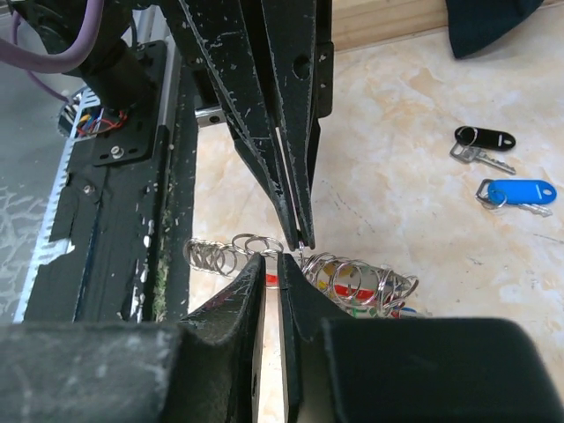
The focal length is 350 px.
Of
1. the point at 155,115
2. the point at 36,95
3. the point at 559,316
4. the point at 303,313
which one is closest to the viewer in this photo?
the point at 303,313

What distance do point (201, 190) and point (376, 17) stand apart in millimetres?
257

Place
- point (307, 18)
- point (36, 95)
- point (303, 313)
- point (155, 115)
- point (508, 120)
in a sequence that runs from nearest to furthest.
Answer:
point (303, 313)
point (307, 18)
point (508, 120)
point (155, 115)
point (36, 95)

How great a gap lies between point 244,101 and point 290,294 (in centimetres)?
8.4

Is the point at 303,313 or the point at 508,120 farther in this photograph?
the point at 508,120

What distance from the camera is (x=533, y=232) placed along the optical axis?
25.8 centimetres

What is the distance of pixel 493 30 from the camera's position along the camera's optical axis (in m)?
0.318

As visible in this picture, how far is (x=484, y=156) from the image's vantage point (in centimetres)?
29.4

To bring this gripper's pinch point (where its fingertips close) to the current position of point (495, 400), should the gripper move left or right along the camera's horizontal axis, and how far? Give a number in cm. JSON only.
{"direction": "right", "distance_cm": 2.2}

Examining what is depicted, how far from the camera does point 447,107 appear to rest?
32.7cm

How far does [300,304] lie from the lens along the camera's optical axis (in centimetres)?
8.9

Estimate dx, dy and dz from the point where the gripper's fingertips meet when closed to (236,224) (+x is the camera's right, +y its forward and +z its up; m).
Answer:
(-0.038, 0.168, 0.011)

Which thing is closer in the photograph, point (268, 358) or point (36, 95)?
point (268, 358)

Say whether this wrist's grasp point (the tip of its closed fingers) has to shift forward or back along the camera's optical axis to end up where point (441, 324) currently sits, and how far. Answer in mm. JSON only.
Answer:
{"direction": "back", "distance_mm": 115}

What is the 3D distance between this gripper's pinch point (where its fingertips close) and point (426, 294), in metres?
0.157

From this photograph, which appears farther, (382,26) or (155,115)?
(155,115)

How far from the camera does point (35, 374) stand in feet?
0.100

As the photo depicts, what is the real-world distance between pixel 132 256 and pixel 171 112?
7.56 inches

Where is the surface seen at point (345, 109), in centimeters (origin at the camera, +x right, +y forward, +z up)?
(6.4, 35.2, 10.7)

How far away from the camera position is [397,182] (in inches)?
11.85

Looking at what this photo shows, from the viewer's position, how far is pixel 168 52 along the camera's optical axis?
0.461m

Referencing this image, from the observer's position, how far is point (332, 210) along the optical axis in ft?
0.993

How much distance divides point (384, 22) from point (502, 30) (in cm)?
11.2

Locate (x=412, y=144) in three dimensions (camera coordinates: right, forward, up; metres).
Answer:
(0.120, 0.316, 0.064)

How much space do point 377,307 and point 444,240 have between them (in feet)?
0.253

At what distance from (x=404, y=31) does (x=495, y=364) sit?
41.9cm

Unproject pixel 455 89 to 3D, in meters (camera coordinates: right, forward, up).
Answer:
(0.169, 0.334, 0.122)
